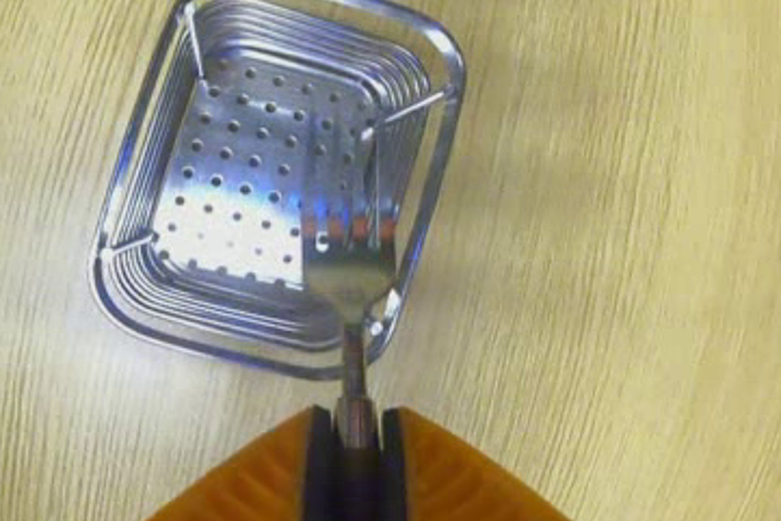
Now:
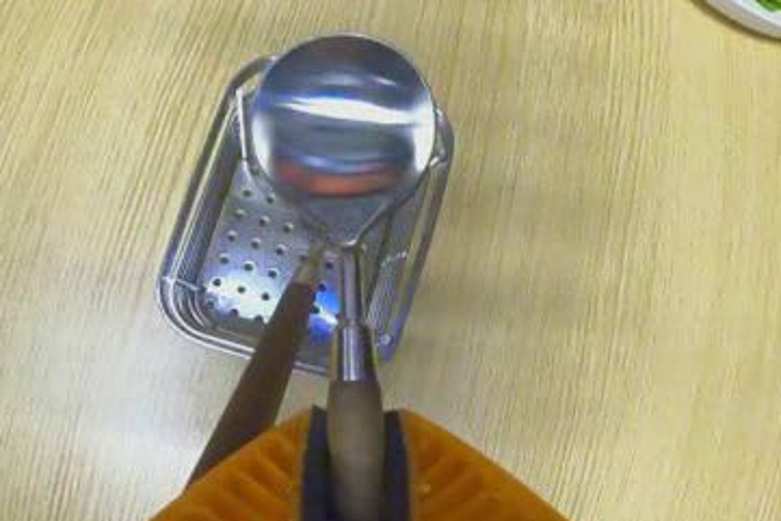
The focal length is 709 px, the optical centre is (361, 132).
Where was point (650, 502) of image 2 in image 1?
[647, 465]
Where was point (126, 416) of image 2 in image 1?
[75, 382]
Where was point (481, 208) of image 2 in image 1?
[478, 137]
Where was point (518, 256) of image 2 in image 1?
[518, 193]
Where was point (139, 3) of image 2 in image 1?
out of view
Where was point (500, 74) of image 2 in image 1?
out of view
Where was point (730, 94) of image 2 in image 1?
[754, 16]
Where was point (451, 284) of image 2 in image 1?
[441, 225]
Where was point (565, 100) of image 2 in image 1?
[576, 14]
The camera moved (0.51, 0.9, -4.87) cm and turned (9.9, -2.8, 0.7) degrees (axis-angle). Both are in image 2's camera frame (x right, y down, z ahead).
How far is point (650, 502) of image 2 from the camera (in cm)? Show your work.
In image 1: (647, 465)
Lens distortion: too large to triangulate
Depth ~ 27.9 cm
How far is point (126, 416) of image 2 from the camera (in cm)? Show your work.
In image 1: (75, 382)
Lens distortion: too large to triangulate
Depth ~ 27.4 cm
